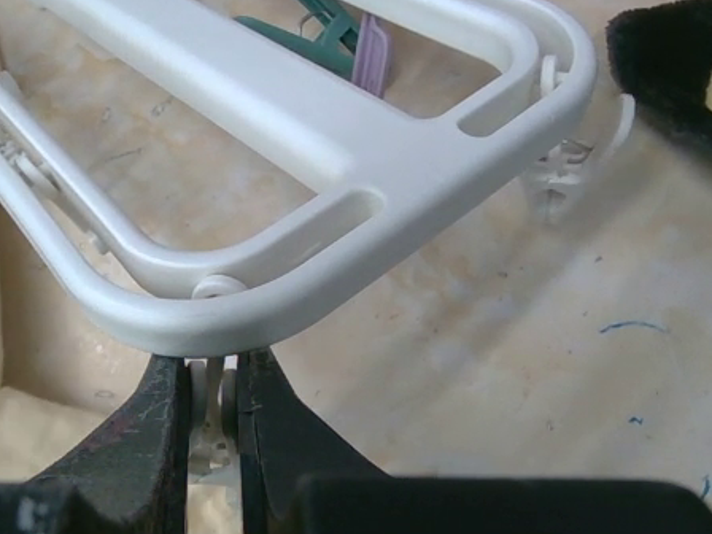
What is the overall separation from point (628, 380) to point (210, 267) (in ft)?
0.469

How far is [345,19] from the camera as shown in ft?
0.840

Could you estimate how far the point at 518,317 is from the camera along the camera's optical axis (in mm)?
227

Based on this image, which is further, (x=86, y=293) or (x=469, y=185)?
(x=469, y=185)

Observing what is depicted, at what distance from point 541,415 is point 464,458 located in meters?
0.026

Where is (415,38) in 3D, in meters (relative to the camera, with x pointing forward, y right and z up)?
(0.261, 0.021, 0.085)

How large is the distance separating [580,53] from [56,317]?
19.8 cm

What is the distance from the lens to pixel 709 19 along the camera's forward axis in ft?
0.766

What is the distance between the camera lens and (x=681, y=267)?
0.738 feet

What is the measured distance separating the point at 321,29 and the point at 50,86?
12.2 cm

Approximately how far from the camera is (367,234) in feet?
0.435

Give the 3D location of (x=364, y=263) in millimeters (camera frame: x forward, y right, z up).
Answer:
(132, 1, 1)

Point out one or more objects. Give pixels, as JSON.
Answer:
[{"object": "small white clip", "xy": [212, 431]}]

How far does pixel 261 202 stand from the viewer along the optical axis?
251 millimetres

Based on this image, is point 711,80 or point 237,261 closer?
point 237,261

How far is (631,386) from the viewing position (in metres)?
0.217

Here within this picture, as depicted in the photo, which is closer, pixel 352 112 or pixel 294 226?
pixel 294 226

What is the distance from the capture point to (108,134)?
0.887ft
